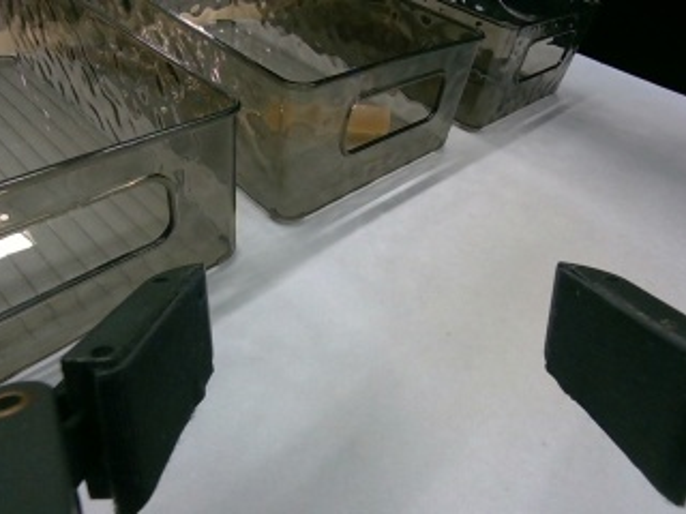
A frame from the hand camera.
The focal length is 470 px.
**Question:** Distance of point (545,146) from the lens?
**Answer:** about 350 mm

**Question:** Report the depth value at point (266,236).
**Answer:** about 235 mm

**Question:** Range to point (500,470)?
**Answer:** about 165 mm

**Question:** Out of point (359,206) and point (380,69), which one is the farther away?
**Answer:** point (359,206)

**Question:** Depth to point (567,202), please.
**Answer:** about 300 mm

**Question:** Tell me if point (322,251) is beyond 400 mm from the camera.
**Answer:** no

